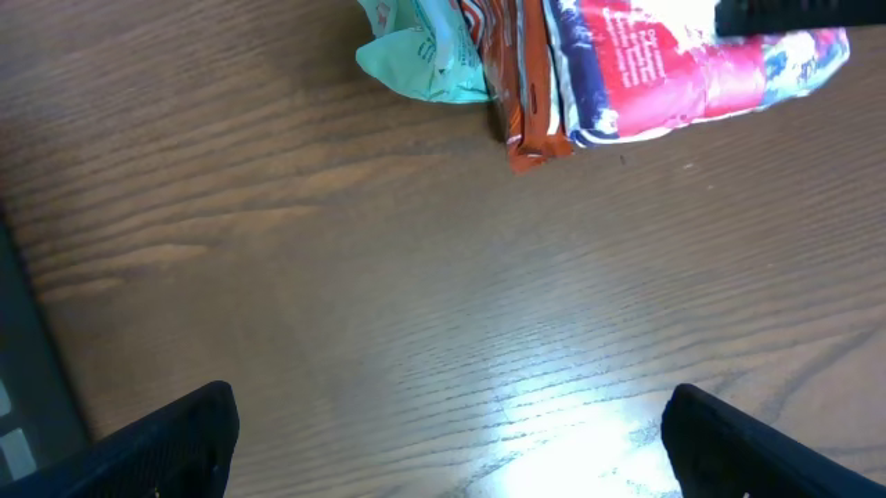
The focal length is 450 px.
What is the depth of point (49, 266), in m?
0.283
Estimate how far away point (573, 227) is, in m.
0.266
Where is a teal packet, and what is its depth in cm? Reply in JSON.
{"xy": [420, 57], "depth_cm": 22.4}
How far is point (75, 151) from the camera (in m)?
0.278
